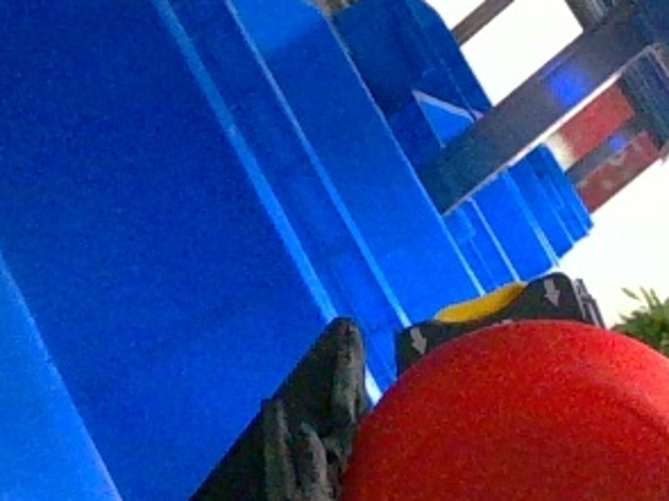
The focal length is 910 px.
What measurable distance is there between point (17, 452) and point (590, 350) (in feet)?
1.522

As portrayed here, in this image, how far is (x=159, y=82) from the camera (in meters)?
0.518

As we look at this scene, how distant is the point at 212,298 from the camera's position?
51.2 cm

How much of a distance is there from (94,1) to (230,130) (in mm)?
111

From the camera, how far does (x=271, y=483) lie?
2.92 inches

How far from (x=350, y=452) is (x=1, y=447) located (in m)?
0.446

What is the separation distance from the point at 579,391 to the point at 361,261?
57.0cm

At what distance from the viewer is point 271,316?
502 mm

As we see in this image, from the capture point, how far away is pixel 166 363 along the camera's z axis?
1.710 feet

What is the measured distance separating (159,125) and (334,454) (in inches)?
17.95

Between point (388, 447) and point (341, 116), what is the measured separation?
0.917 meters

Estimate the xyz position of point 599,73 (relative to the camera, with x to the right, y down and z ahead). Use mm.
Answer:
(302, -201, 993)

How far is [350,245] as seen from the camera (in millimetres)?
648

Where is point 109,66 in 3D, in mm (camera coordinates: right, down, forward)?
(-127, -105, 526)

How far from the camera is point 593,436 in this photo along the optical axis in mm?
76

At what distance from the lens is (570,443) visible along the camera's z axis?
0.250 feet

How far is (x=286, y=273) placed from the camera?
499 mm

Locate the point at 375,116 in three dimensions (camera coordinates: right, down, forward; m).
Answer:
(0.045, -0.146, 0.981)
